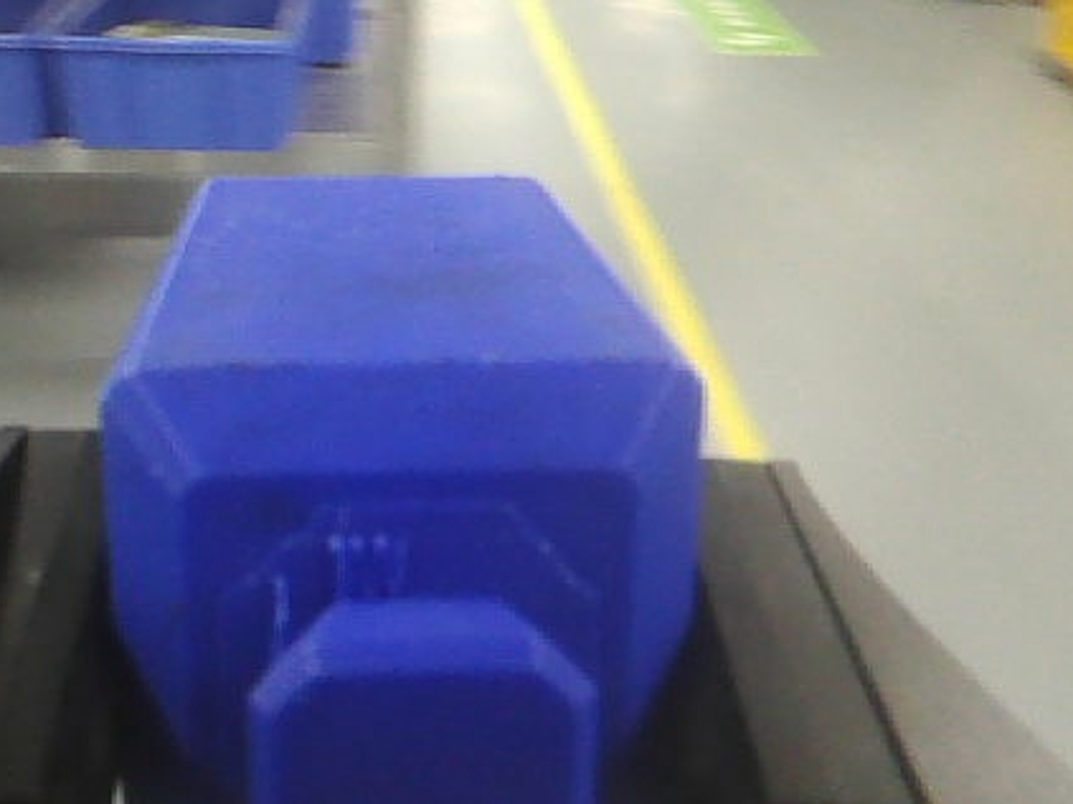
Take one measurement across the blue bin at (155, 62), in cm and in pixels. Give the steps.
True span ≈ 35.4 cm
Endpoints: (52, 62), (300, 62)
Apparent span = 300 - 52 = 248 px
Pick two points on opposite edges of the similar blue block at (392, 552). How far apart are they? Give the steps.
True span ≈ 4.2 cm
Endpoints: (112, 552), (693, 552)
Apparent span = 693 - 112 = 581 px
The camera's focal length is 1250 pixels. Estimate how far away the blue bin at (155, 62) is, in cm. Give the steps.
Distance = focal length * true span / apparent span = 1250 * 35.4 / 248 = 178.4 cm
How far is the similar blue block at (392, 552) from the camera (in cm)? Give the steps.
Distance = focal length * true span / apparent span = 1250 * 4.2 / 581 = 9.0 cm
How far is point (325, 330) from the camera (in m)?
0.096
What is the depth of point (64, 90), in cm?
182.6
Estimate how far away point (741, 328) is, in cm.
217.4
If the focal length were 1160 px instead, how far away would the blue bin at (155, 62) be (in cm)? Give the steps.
Distance = focal length * true span / apparent span = 1160 * 35.4 / 248 = 165.6 cm
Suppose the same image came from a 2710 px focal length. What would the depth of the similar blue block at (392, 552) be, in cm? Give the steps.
Distance = focal length * true span / apparent span = 2710 * 4.2 / 581 = 19.6 cm
